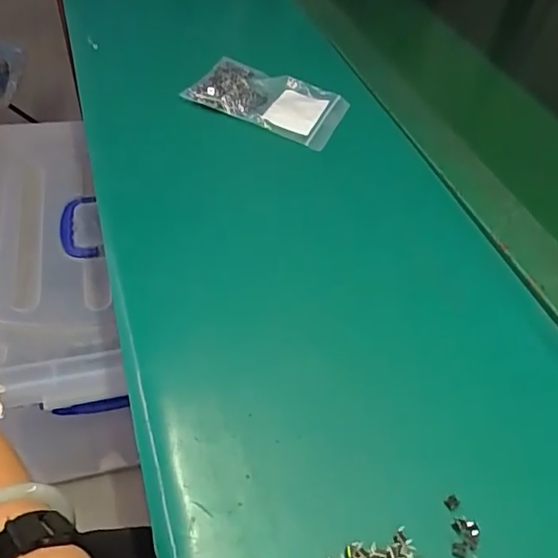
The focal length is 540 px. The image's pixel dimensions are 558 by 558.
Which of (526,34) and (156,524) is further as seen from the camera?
(526,34)

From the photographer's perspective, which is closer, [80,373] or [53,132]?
[80,373]

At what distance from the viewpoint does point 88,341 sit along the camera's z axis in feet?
2.477

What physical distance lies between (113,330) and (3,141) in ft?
1.878

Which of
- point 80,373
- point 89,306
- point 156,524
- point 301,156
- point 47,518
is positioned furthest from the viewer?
point 89,306

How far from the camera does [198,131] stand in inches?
22.04

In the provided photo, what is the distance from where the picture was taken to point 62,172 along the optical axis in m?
1.008

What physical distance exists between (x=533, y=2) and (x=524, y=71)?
0.176 metres

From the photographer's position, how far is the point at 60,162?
102.1cm

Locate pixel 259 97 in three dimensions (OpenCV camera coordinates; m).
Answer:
(-0.020, -0.187, 0.554)

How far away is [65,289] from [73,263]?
0.048m

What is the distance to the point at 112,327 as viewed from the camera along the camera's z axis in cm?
79.4

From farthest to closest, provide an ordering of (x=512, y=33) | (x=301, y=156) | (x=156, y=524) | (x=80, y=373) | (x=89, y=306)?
(x=512, y=33) > (x=89, y=306) > (x=80, y=373) > (x=301, y=156) > (x=156, y=524)

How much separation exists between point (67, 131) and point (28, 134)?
0.080 meters

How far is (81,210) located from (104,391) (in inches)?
14.50

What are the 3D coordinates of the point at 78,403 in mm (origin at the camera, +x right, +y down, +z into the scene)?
(-275, 171, 737)

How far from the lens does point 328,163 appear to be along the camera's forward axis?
530mm

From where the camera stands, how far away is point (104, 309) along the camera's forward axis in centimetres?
80.4

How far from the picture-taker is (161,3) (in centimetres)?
78.0

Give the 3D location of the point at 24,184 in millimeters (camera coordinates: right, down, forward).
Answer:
(-471, -176, 994)

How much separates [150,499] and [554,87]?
119.0 centimetres

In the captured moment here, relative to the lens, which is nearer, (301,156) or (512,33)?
(301,156)

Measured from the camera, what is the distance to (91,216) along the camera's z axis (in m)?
0.942
